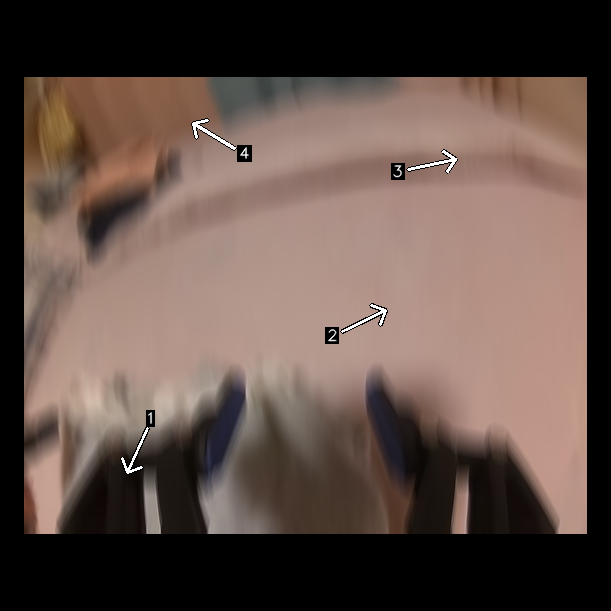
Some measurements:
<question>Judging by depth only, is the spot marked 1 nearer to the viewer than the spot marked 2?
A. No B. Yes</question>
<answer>B</answer>
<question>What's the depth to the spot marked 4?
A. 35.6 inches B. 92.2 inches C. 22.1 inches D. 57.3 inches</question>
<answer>A</answer>
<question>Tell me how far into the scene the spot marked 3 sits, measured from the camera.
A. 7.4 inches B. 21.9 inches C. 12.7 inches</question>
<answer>C</answer>
